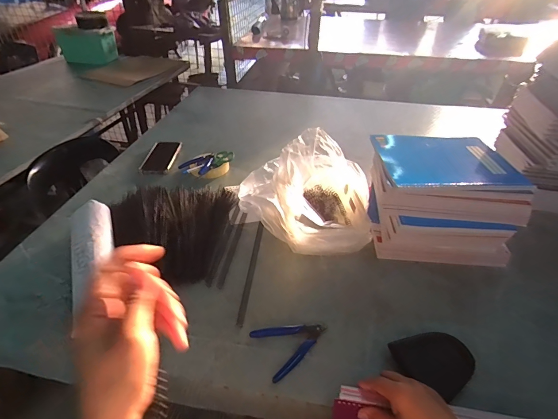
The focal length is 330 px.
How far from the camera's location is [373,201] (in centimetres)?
70.7

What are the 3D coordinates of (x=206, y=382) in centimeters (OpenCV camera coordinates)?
(-10.5, 25.3, 47.4)

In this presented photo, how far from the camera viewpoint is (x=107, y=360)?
0.223 metres

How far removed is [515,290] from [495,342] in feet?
0.436

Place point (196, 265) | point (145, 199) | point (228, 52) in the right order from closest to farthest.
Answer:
point (196, 265) → point (145, 199) → point (228, 52)

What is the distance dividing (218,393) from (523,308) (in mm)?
549

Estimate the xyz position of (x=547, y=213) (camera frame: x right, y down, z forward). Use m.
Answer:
(0.675, 0.010, 0.818)

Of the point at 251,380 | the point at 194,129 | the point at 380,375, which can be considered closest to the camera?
the point at 380,375

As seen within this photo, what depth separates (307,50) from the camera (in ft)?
6.769

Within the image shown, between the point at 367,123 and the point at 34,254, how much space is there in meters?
1.030

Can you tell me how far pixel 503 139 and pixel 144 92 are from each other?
5.721 ft

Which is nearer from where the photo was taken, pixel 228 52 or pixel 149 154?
pixel 149 154

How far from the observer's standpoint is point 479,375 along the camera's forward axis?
0.489 metres

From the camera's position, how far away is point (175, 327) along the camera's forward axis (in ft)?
0.892

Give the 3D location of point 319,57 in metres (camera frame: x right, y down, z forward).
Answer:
(0.253, -0.954, 2.047)

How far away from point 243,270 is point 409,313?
31.1 centimetres

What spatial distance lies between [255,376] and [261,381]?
0.038 ft

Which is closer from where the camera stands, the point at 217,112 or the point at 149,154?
the point at 149,154

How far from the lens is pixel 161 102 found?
2.654 meters

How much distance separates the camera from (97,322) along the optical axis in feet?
0.750

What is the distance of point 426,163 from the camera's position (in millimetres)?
692

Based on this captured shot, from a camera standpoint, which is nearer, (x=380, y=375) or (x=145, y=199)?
(x=380, y=375)

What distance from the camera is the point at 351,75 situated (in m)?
2.613
